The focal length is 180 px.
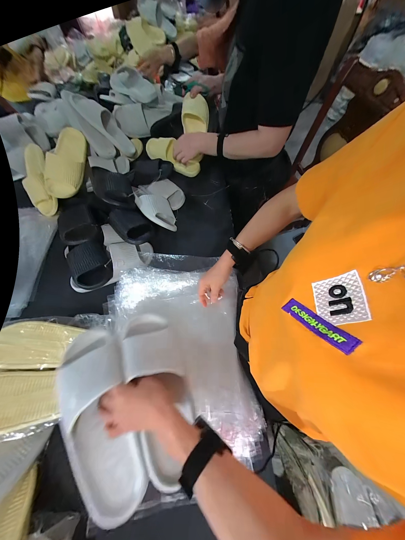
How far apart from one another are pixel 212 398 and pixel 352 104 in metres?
1.32

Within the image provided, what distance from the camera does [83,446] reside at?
297 mm

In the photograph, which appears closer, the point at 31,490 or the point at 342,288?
the point at 342,288

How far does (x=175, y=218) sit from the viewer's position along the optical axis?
65.1 cm

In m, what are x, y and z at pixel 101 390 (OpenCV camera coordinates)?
(-0.174, 0.207, 0.312)

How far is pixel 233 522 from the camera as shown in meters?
0.18

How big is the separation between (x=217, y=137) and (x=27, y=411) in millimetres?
866

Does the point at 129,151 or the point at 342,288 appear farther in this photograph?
the point at 129,151

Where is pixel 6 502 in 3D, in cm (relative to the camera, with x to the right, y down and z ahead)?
(-36.0, 42.7, 33.3)

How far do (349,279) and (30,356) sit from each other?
0.63 metres

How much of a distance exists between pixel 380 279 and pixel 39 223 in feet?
3.17

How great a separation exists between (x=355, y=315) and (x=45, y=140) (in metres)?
1.18

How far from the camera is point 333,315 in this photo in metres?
0.15

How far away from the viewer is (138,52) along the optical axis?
1.47 metres

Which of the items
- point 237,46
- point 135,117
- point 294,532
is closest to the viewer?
point 294,532

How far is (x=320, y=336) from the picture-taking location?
151 millimetres

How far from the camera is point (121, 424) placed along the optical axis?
11.08 inches

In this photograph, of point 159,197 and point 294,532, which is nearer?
point 294,532

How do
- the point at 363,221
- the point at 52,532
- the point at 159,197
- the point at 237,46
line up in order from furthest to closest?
the point at 159,197
the point at 237,46
the point at 52,532
the point at 363,221

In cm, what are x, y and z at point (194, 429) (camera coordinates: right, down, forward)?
(-1.2, 22.8, 25.9)

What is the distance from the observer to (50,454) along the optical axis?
1.301 feet

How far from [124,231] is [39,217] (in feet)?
1.46

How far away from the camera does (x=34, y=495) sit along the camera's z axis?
1.158 feet
